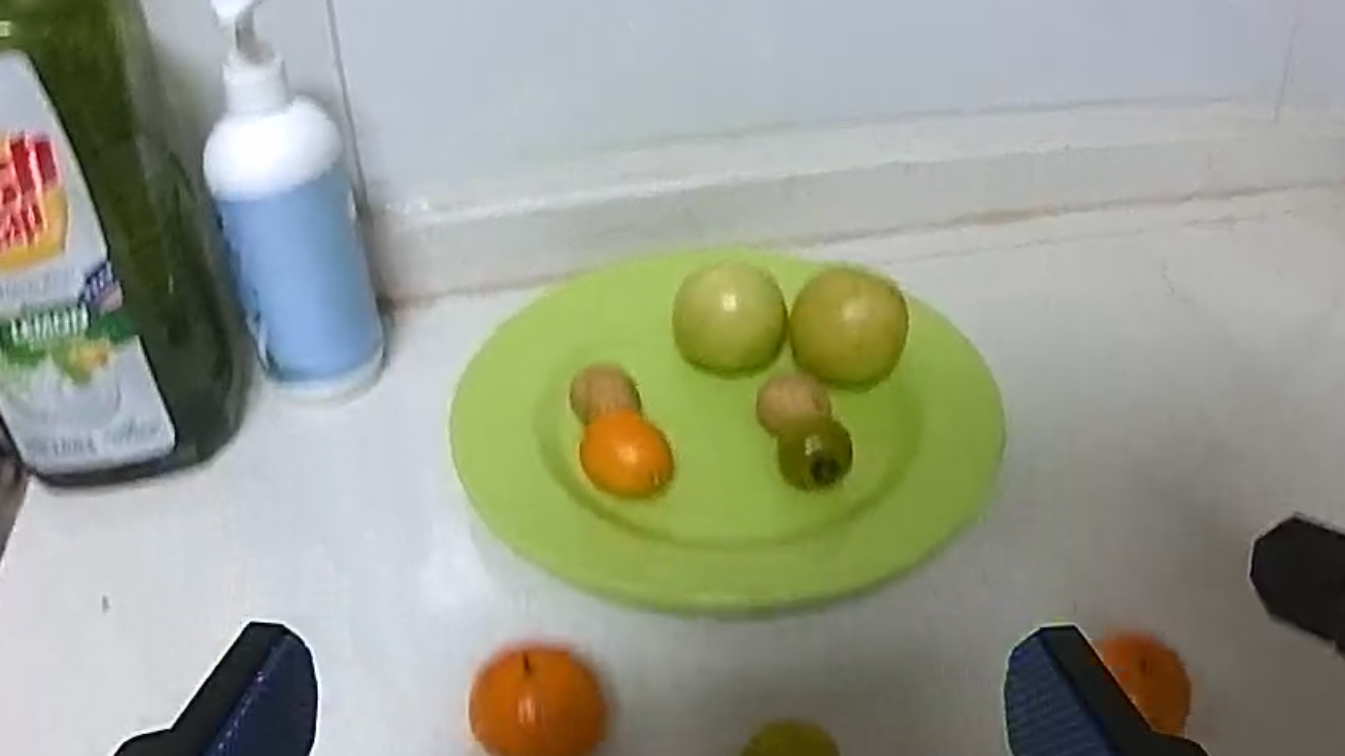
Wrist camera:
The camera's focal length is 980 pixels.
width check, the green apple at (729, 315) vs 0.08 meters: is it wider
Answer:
no
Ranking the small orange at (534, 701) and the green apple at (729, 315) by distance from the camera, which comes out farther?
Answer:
The green apple is deeper.
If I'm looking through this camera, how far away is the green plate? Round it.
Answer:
It's about 0.35 meters away.
